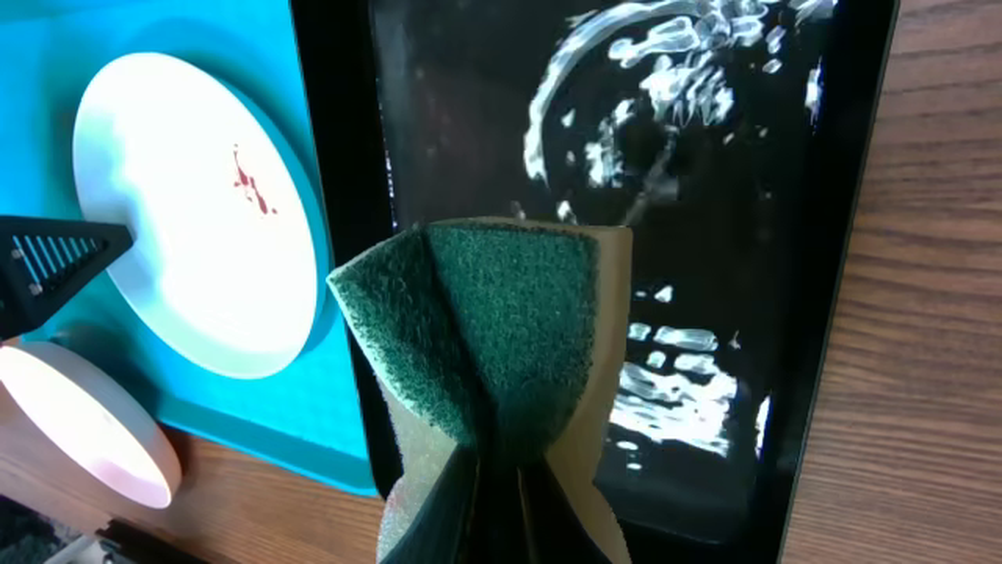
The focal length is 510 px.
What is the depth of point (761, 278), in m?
0.189
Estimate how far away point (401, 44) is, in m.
0.215
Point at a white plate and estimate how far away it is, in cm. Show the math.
Pixel: (179, 166)
Opposite edges: (127, 57), (266, 375)
Size in pixels = sqrt((266 - 127)^2 + (375 - 57)^2) = 347 px
Actual size: about 19.6 cm
Depth = focal length * actual size / size in pixels = 510 * 19.6 / 347 = 28.8 cm
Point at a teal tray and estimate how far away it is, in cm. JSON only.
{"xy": [287, 415], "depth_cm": 35.3}
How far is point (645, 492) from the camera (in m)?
0.246
